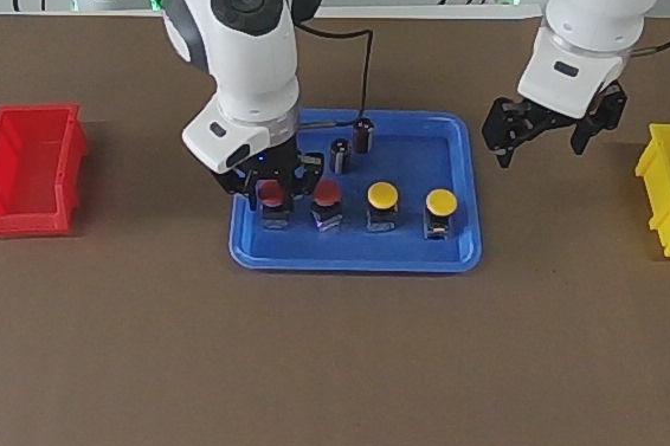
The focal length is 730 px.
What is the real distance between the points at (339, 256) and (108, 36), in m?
0.560
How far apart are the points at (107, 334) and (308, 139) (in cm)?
39.2
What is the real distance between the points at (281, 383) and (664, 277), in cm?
52.3
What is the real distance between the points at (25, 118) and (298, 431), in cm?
57.9
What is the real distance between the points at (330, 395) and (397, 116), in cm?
42.5
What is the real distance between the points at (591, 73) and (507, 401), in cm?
42.7
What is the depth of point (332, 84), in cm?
115.9
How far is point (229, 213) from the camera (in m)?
1.006
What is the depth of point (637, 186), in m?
1.045
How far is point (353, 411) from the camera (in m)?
0.860
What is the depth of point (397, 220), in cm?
100.1
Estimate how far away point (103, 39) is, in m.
1.203
